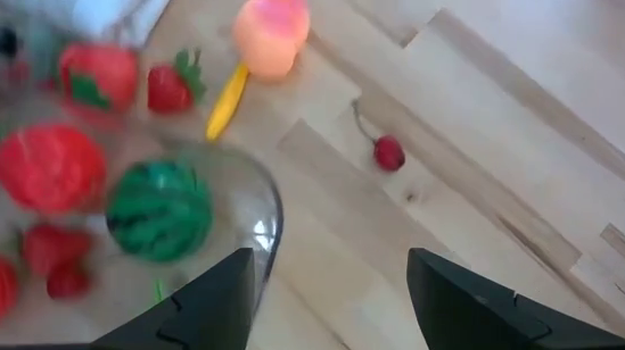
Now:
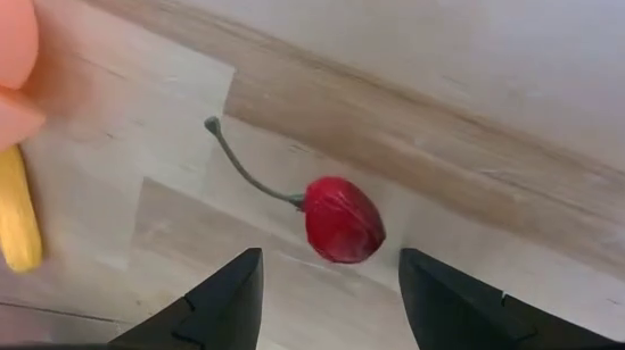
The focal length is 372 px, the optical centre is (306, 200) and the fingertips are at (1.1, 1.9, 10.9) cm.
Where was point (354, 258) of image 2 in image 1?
[395, 163]
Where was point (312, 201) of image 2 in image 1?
[381, 142]
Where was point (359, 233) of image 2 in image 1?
[397, 159]
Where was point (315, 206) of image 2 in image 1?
[383, 144]
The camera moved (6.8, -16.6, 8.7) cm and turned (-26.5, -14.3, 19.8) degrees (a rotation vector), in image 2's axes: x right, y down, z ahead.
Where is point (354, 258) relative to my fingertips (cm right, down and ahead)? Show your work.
Same point in image 1: (395, 163)
Lens distortion: small
Without the rotation = (395, 163) rotated by (26.5, 14.3, -19.8) degrees = (472, -107)
Parallax in y = -107 - 258 = -365 px
Pixels from centre = -107 - 200 = -307 px
Depth = (focal length × move down - pixels from centre × move ahead) / parallax = (372 × (-16.6) - (-307) × 8.7) / (-365) = (-6175.2 - (-2670.9)) / (-365) = -3504.3 / (-365) = 9.6 cm
Right of the camera = (x - centre x) × depth / focal length = (354 - 306) × 9.6 / 372 = 1.2 cm
Down from the camera = (y - centre y) × depth / focal length = (258 - 200) × 9.6 / 372 = 1.5 cm
Offset = (right, down, depth) - fingertips = (1.2, 1.5, 9.6) - (1.1, 1.9, 10.9) = (0.1, -0.4, -1.3) cm
Between the fingers? yes
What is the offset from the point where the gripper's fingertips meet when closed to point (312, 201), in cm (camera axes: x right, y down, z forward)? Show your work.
Same point in image 1: (381, 142)
Lens distortion: small
Without the rotation = (381, 142) rotated by (26.5, 14.3, -19.8) degrees = (447, -130)
Parallax in y = -130 - 201 = -331 px
Pixels from centre = -130 - 200 = -330 px
Depth = (focal length × move down - pixels from centre × move ahead) / parallax = (372 × (-16.6) - (-330) × 8.7) / (-331) = (-6175.2 - (-2871)) / (-331) = -3304.2 / (-331) = 10.0 cm
Right of the camera = (x - centre x) × depth / focal length = (312 - 306) × 10.0 / 372 = 0.2 cm
Down from the camera = (y - centre y) × depth / focal length = (201 - 200) × 10.0 / 372 = 0.0 cm
Offset = (right, down, depth) - fingertips = (0.2, 0.0, 10.0) - (1.1, 1.9, 10.9) = (-0.9, -1.9, -0.9) cm
Between the fingers? no
